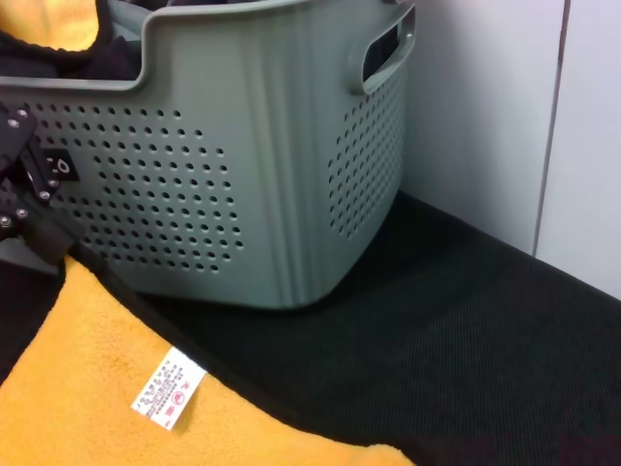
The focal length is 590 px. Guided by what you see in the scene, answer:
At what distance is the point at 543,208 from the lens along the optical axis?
481 mm

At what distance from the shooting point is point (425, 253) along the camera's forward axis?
435mm

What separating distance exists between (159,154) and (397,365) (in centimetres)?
18.2

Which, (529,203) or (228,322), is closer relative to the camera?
(228,322)

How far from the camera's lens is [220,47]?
0.944 feet

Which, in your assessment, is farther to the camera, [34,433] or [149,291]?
[149,291]

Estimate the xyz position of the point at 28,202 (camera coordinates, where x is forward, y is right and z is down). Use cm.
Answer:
(30.1, -14.6, -1.6)

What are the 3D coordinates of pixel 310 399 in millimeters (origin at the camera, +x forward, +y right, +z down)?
(321, -3, 90)

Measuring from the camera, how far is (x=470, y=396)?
1.035 feet

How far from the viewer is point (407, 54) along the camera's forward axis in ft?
1.361

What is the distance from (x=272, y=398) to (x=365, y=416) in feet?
0.170

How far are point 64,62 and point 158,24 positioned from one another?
3.91 inches

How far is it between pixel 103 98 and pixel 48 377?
0.150 meters

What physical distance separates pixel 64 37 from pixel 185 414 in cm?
27.1

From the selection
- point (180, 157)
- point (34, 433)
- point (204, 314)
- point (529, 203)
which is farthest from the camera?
point (529, 203)

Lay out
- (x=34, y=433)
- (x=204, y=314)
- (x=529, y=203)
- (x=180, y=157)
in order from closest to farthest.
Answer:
(x=34, y=433)
(x=180, y=157)
(x=204, y=314)
(x=529, y=203)

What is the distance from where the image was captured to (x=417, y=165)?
562 mm

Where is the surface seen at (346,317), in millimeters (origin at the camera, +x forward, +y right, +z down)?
(379, 19, 54)

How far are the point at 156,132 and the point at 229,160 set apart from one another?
44 millimetres

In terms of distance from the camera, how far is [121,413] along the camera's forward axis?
28.0 centimetres

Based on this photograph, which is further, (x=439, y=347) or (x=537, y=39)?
(x=537, y=39)

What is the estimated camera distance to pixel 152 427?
0.920 feet

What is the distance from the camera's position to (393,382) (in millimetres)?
327
